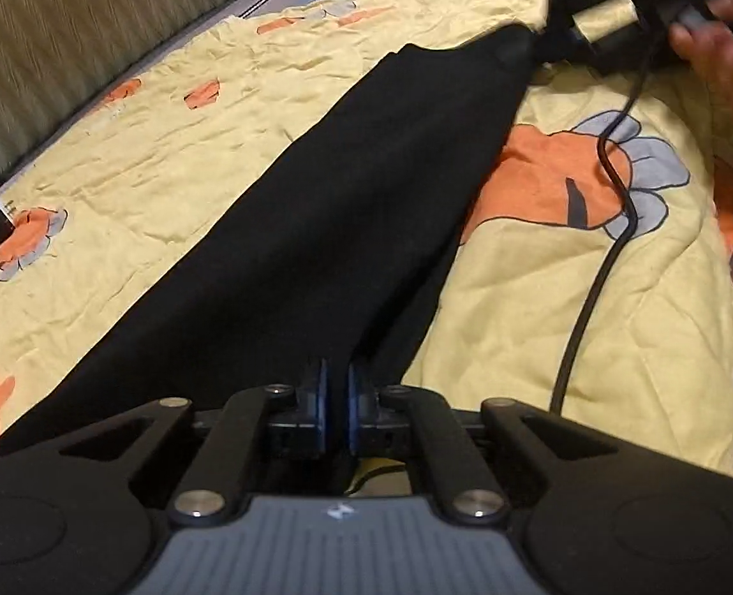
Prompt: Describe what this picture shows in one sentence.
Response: A black gripper holds a piece of black fabric over a yellow cloth with orange and grey flower patterns, while a hand and another dark device are at the fabric's far end.

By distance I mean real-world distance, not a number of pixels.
Prompt: How far are pixel (119, 368) and pixel (444, 316) from each other? Round it. Reply in plain English.
Response: 5 inches or so.

Prompt: Judging from the image, how far is the yellow quilt seen at (147, 152) from the point seen at (33, 7)? Round it. Reply in plain English.
Response: 40 inches or so.

Prompt: What's the range from the camera to the point seen at (33, 7)? Round it. Reply in plain English.
Response: I'd estimate 33 inches.

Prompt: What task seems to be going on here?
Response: A black piece of fabric, possibly a garment, seems to be getting stretched out or folded on a bed.

Prompt: What's the range from the camera to the yellow quilt seen at (147, 152)? Round it. Reply in plain English.
Response: 16 inches.

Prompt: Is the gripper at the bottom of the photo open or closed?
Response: Closed, or nearly so

